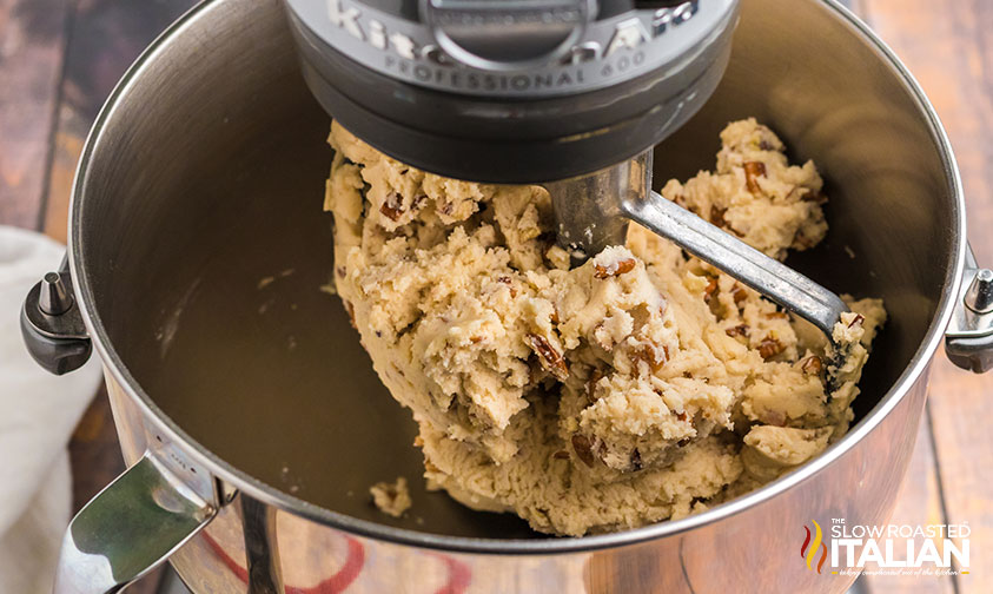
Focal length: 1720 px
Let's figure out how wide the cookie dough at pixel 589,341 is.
I'd put it at 5.8in.
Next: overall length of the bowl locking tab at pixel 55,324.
That's around 1.1in.
